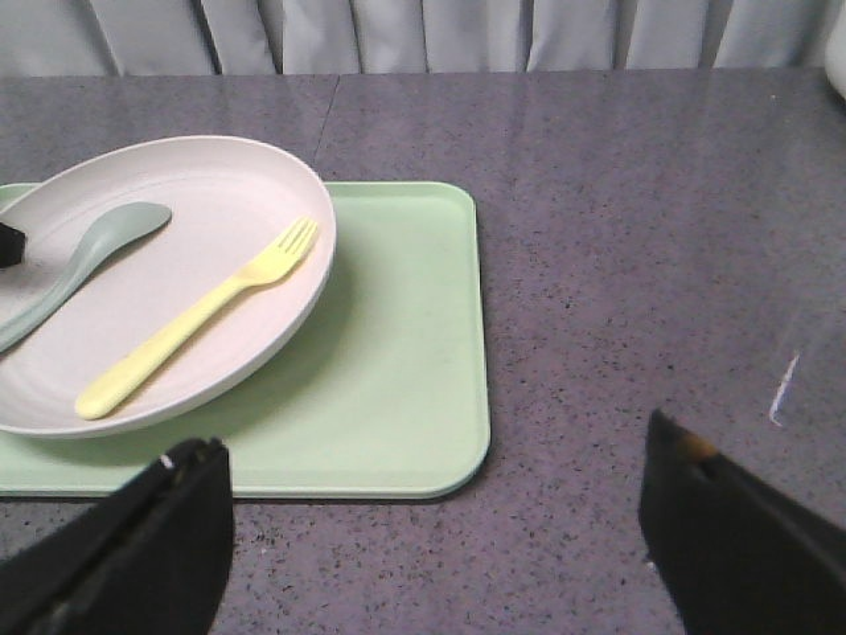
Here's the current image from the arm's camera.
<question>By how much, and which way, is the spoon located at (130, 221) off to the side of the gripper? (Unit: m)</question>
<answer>Left 0.20 m</answer>
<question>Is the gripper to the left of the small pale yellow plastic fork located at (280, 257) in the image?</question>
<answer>No</answer>
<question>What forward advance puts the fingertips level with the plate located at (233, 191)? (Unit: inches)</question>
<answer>Approximately 14 in</answer>
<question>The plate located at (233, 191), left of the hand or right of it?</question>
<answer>Left</answer>
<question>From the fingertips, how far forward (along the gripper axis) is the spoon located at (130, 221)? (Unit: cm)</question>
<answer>Approximately 34 cm</answer>
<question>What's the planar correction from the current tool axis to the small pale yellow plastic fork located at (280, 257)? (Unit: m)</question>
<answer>Left 0.10 m, down 0.05 m</answer>
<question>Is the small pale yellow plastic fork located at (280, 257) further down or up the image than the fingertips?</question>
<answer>Up</answer>
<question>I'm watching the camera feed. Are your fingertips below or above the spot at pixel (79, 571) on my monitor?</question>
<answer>Above</answer>
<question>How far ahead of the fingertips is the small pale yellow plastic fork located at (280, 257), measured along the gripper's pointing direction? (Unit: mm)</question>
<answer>Approximately 311 mm</answer>
